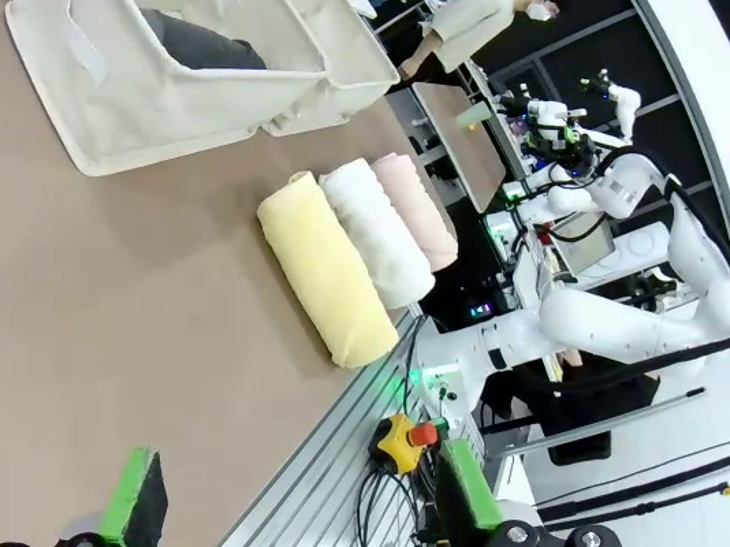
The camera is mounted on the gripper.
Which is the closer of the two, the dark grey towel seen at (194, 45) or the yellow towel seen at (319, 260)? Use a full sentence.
In the depth comparison of the dark grey towel seen at (194, 45) and the yellow towel seen at (319, 260), the closer one is the dark grey towel.
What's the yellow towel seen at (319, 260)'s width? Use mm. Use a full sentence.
To grasp the yellow towel seen at (319, 260), the gripper must open about 80 mm.
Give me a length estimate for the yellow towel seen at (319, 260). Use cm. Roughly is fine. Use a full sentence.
Tip to tip, the yellow towel seen at (319, 260) measures about 21 cm.
